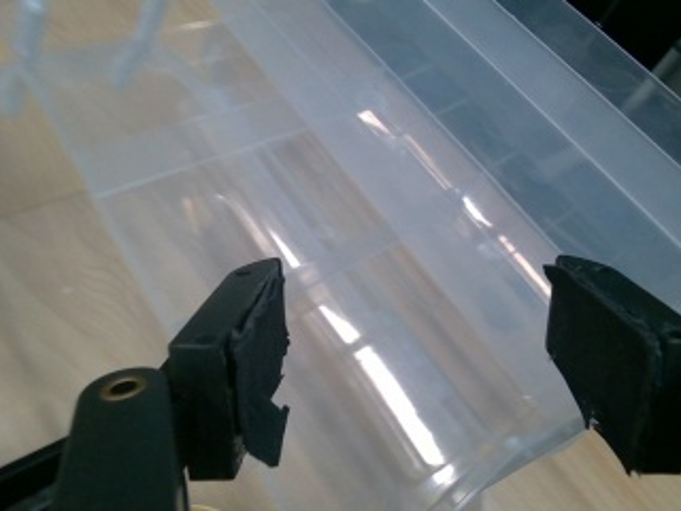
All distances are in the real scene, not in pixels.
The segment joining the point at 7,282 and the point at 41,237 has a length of 36mm.
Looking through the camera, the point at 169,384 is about 68mm away.
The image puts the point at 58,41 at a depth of 426mm.
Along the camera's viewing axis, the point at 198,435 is 71mm out.
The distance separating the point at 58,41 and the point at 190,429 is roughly 472mm.
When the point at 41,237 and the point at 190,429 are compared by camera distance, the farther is the point at 41,237.
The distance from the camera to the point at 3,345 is 285mm.
